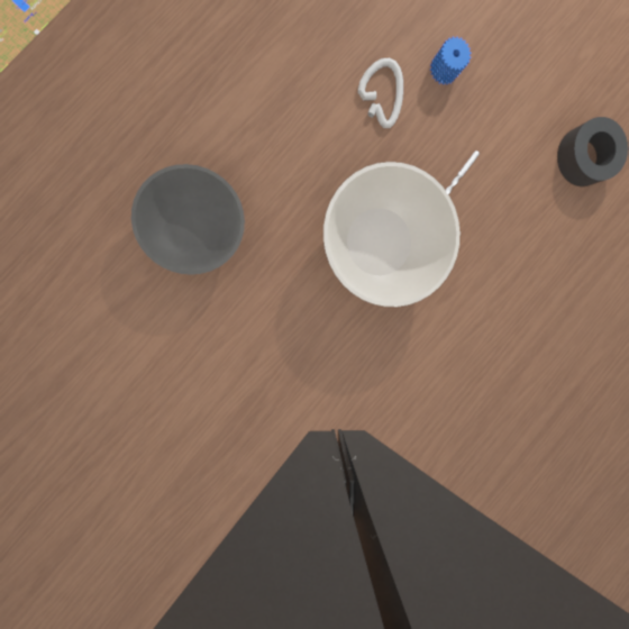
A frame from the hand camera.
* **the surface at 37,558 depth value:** 275 millimeters.
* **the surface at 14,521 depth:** 270 millimeters.
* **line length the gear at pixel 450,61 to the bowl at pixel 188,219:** 264 millimeters.
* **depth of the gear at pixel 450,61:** 279 millimeters.
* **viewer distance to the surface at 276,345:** 293 millimeters.
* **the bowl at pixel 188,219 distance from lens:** 272 millimeters.
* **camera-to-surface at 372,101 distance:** 292 millimeters.
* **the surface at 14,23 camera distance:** 895 millimeters.
